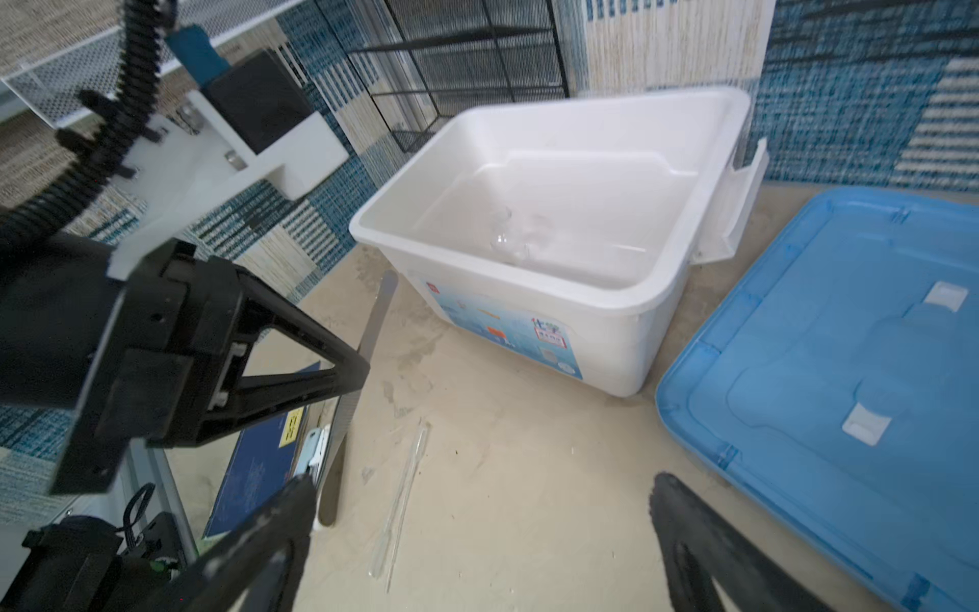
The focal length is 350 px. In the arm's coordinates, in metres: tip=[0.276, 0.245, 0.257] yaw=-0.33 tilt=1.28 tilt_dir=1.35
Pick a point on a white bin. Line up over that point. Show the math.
White bin: at (545, 222)
Going straight down, the gripper lands at: (589, 606)
Gap right in the picture ≈ 0.031 m, after correcting for the viewing angle (in raw pixels, the point is left of the landing spot)
Gap up in the picture ≈ 0.401 m
Picture right, in the arm's axes = (cos(yaw), sin(yaw)) = (cos(-0.33), sin(-0.33)) = (0.946, -0.324)
Picture up, in the arm's axes = (-sin(yaw), cos(yaw)) = (0.324, 0.946)
Move = gap right × picture right + gap up × picture up = 0.031 × (0.946, -0.324) + 0.401 × (0.324, 0.946) = (0.159, 0.369) m
Target = tip + move = (0.276, 0.245) + (0.159, 0.369) = (0.435, 0.614) m
Distance to move = √(0.159² + 0.369²) = 0.402 m
Lined up before moving (within 0.02 m)? 0.402 ≥ 0.02, so no
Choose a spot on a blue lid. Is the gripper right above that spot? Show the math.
Blue lid: at (817, 391)
Going straight down, the gripper lands at: (589, 606)
Gap right in the picture ≈ 0.211 m
Gap up in the picture ≈ 0.117 m
Picture right, in the arm's axes = (cos(yaw), sin(yaw)) = (cos(-0.33), sin(-0.33)) = (0.946, -0.324)
Picture up, in the arm's axes = (-sin(yaw), cos(yaw)) = (0.324, 0.946)
Move = gap right × picture right + gap up × picture up = 0.211 × (0.946, -0.324) + 0.117 × (0.324, 0.946) = (0.238, 0.042) m
Target = tip + move = (0.276, 0.245) + (0.238, 0.042) = (0.514, 0.287) m
Distance to move = √(0.238² + 0.042²) = 0.242 m
Lined up (within 0.02 m)? 0.242 ≥ 0.02, so no
